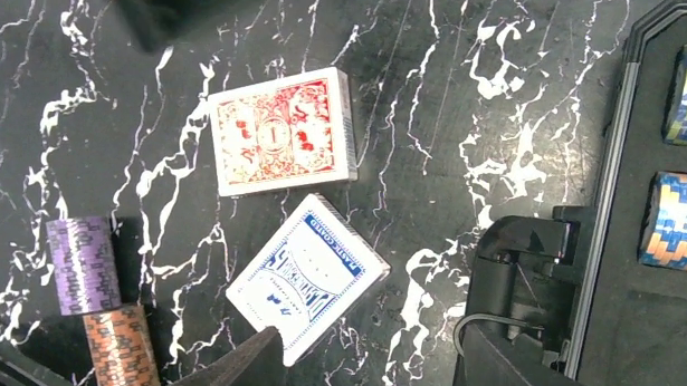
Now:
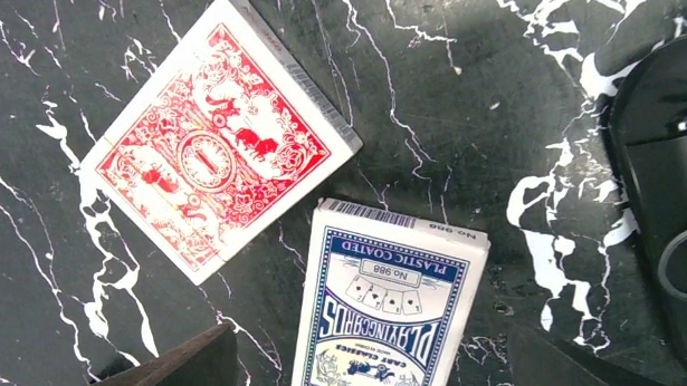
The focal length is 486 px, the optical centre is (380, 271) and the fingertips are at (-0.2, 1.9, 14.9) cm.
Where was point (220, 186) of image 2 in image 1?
[271, 151]
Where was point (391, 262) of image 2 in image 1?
[330, 246]
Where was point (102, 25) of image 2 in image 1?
[271, 41]
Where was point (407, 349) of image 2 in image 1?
[307, 303]
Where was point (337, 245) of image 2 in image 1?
[308, 220]
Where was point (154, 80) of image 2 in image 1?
[276, 82]
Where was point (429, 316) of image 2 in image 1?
[331, 290]
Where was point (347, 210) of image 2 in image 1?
[326, 206]
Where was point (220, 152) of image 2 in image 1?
[283, 135]
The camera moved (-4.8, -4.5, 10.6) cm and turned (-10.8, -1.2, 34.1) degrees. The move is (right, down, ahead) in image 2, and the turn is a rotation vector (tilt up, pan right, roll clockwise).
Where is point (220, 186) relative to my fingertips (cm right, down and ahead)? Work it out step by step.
Same point in image 1: (271, 151)
Lens distortion: small
With the camera's turn undone = (271, 151) rotated by (10.8, 1.2, -34.1) degrees = (198, 140)
Disparity in y = 140 − 186 = -46 px
Pixels from centre = 140 − 271 = -131 px
Depth = (focal length × move down − pixels from centre × move ahead) ÷ disparity = (486 × (-4.5) − (-131) × 10.6) ÷ (-46) = (-2187 − (-1388.6)) ÷ (-46) = -798.4 ÷ (-46) = 17.4 cm
Right of the camera = (x − centre x) × depth ÷ focal length = (220 − 380) × 17.4 ÷ 486 = -5.7 cm
Down from the camera = (y − centre y) × depth ÷ focal length = (186 − 271) × 17.4 ÷ 486 = -3.0 cm
From the fingertips = (right, down, depth) − fingertips = (-5.7, -3.0, 17.4) − (-0.2, 1.9, 14.9) = (-5.5, -4.9, 2.5) cm
Between the fingers? no
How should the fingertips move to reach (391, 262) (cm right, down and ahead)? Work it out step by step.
Same point in image 1: (330, 246)
Lens distortion: small
With the camera's turn undone = (330, 246) rotated by (10.8, 1.2, -34.1) degrees = (306, 188)
Disparity in x = 306 − 391 = -85 px
Pixels from centre = 306 − 380 = -74 px
Depth = (focal length × move right − pixels from centre × move ahead) ÷ disparity = (486 × (-4.8) − (-74) × 10.6) ÷ (-85) = (-2332.8 − (-784.4)) ÷ (-85) = -1548.4 ÷ (-85) = 18.2 cm
Right of the camera = (x − centre x) × depth ÷ focal length = (391 − 380) × 18.2 ÷ 486 = 0.4 cm
Down from the camera = (y − centre y) × depth ÷ focal length = (262 − 271) × 18.2 ÷ 486 = -0.3 cm
From the fingertips = (right, down, depth) − fingertips = (0.4, -0.3, 18.2) − (-0.2, 1.9, 14.9) = (0.6, -2.2, 3.3) cm
Between the fingers? no
